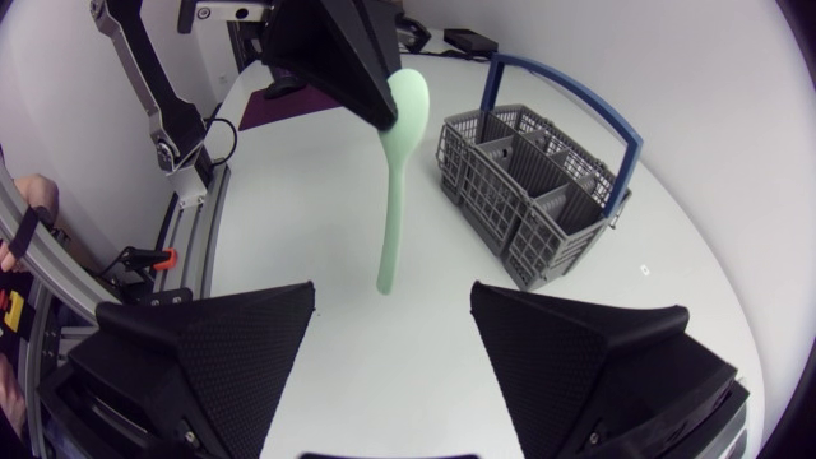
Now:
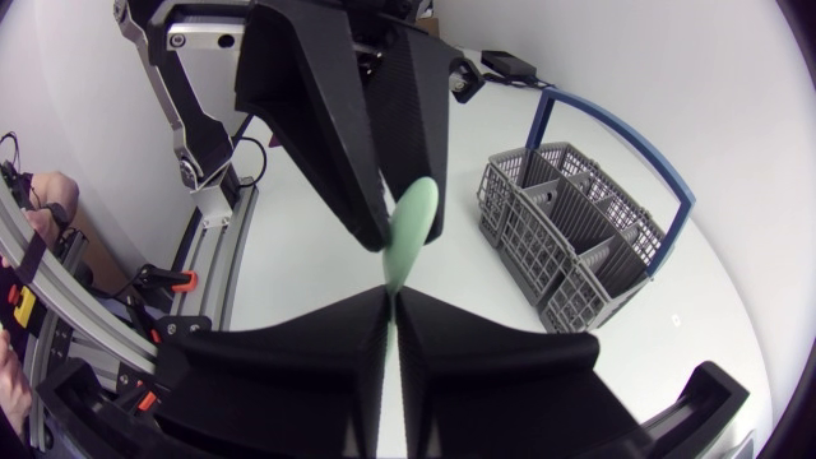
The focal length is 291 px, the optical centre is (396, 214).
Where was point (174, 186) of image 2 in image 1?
[148, 181]
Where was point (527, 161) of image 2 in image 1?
[482, 122]
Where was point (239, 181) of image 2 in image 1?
[211, 161]
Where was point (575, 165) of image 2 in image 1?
[531, 124]
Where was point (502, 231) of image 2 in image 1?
[461, 186]
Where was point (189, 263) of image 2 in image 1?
[168, 242]
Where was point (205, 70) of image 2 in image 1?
[172, 65]
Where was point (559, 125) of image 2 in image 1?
[519, 95]
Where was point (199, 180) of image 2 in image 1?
[176, 160]
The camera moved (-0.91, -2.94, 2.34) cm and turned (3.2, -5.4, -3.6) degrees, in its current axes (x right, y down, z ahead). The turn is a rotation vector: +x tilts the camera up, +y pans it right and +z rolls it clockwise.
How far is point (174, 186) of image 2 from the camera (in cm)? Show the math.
In image 1: (148, 181)
Lens distortion: too large to triangulate
Depth by eye ≈ 145.9 cm
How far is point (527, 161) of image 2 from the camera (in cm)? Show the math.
In image 1: (482, 122)
Lens distortion: too large to triangulate
Depth by eye ≈ 34.8 cm
